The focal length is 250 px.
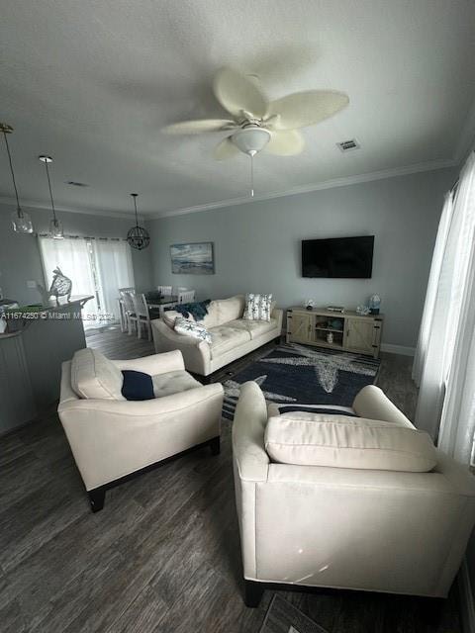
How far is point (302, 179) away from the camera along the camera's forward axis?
3797 millimetres

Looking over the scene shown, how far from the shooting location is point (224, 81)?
49.5 inches

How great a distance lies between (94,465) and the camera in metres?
1.45

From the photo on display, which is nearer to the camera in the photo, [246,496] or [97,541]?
[246,496]

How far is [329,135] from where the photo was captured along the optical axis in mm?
2412

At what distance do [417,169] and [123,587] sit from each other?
4.79 m

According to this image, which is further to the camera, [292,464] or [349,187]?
[349,187]

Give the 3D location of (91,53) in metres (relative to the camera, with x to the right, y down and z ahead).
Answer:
(-0.82, -1.48, 1.42)

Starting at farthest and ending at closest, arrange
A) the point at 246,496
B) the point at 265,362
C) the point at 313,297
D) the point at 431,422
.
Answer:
the point at 313,297 → the point at 265,362 → the point at 431,422 → the point at 246,496

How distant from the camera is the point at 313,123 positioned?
1.55 meters

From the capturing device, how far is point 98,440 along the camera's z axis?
141 cm

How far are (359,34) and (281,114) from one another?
501 millimetres

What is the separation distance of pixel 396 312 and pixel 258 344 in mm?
2089

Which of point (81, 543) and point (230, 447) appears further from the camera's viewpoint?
point (230, 447)

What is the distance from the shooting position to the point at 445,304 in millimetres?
2098

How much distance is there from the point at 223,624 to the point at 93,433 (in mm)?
1029

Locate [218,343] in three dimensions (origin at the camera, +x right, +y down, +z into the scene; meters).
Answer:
(-0.24, 0.34, 3.13)

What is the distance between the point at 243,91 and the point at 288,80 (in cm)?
56

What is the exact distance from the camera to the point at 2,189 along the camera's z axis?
13.0ft

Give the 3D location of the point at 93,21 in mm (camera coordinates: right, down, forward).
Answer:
(-699, -1434, 1223)

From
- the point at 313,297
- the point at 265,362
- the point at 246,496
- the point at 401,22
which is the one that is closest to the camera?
the point at 246,496

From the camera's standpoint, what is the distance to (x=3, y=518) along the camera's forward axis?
1.50 metres

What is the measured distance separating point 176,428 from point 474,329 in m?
1.76
